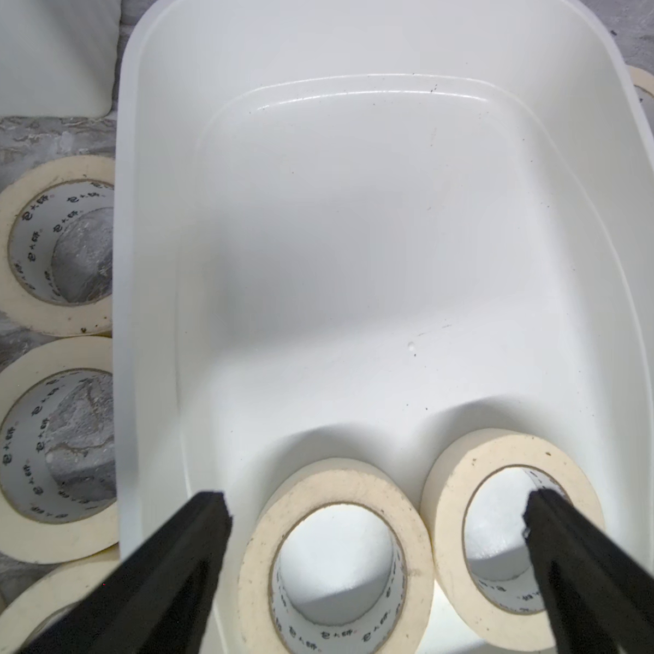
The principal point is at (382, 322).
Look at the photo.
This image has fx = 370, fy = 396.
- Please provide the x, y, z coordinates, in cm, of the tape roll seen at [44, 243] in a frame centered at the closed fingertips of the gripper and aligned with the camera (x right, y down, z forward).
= (-22.9, -9.1, 15.8)
